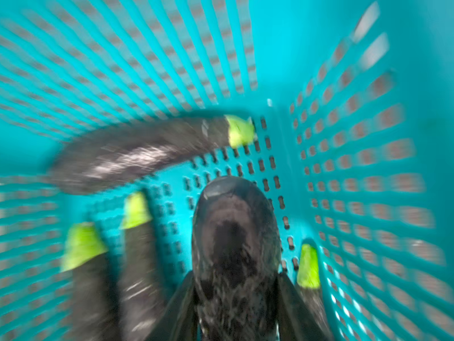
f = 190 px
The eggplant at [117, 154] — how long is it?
13.9 centimetres
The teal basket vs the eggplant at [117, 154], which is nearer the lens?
The teal basket
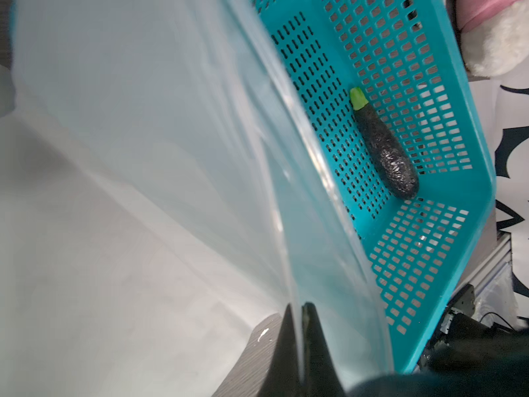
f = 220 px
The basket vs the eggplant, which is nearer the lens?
The basket
